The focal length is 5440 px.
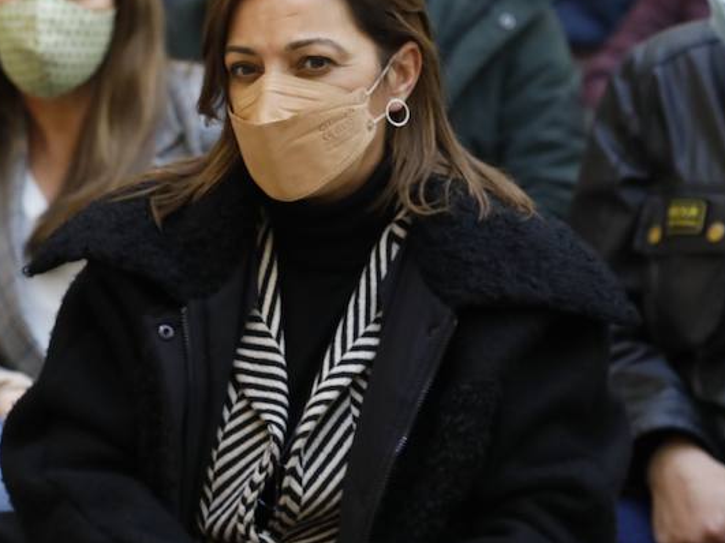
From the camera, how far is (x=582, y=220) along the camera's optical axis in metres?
8.57

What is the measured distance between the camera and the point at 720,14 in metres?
8.12

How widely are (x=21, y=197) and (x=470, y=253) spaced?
2.14 m

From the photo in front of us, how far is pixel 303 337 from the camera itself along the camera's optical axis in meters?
6.86

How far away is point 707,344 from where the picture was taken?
828cm

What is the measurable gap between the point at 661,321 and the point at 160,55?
1.03 meters

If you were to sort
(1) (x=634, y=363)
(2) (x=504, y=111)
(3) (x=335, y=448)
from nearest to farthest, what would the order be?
(3) (x=335, y=448)
(1) (x=634, y=363)
(2) (x=504, y=111)

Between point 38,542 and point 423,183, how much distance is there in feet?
2.23

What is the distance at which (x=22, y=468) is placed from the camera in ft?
22.5

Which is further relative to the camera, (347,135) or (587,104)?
(587,104)

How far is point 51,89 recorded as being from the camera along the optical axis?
8732 millimetres

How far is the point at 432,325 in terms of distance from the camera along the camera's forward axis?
668cm

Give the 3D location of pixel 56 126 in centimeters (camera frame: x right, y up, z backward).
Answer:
(-50, 24, -892)

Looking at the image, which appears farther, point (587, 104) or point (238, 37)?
point (587, 104)

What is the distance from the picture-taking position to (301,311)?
6901 mm

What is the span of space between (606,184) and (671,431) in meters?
0.50

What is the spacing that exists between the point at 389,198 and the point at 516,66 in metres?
2.92

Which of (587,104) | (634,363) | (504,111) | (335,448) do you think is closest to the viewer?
(335,448)

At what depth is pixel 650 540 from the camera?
8.12 metres

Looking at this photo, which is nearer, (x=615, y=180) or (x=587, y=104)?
(x=615, y=180)

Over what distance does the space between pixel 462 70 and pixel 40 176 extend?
44.8 inches

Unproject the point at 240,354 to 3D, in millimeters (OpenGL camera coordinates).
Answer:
(-152, -104, -6824)

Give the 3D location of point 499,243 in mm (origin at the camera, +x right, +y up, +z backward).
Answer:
(170, 35, -6780)
